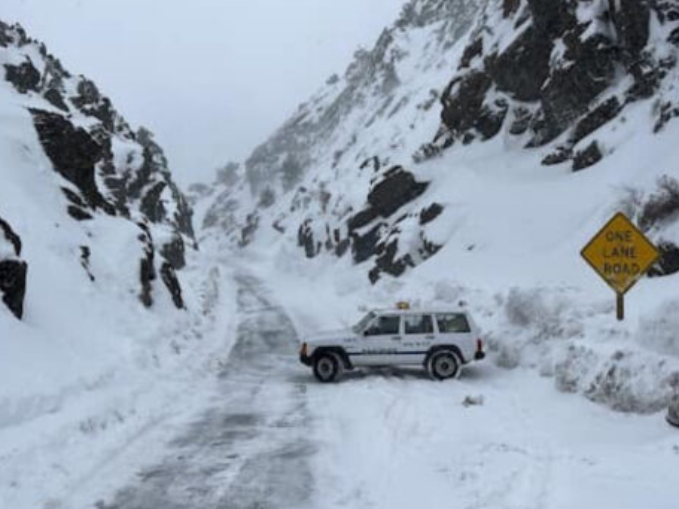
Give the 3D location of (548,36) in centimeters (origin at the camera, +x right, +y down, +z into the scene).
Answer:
(984, -1026, 3368)

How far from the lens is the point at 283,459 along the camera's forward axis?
9.46 m

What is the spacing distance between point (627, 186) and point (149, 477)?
55.5 feet

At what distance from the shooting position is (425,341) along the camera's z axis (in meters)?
16.1

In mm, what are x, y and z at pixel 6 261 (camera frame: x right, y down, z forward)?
(-6649, 136, 14242)

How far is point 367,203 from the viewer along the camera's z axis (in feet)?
143

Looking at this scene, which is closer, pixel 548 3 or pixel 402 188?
pixel 548 3

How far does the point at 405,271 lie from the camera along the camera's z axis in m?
33.6

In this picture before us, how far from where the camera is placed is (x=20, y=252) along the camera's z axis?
1670cm

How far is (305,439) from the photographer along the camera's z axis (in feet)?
34.8

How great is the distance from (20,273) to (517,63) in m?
27.5

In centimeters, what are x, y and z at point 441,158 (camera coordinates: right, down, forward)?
(574, -540, 4019)

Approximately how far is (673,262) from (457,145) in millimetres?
23860

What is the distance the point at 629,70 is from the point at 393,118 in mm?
48407

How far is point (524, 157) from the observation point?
107 feet

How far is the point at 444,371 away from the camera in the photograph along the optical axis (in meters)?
15.8

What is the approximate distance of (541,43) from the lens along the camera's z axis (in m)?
33.9

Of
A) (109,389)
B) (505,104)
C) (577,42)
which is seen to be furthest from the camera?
(505,104)

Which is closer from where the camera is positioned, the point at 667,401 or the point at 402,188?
the point at 667,401

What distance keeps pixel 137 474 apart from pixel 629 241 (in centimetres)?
843

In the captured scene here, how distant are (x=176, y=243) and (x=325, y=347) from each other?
1210 inches

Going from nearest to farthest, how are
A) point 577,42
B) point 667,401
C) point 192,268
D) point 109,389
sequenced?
point 667,401 < point 109,389 < point 577,42 < point 192,268

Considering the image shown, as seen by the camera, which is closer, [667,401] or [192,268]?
[667,401]
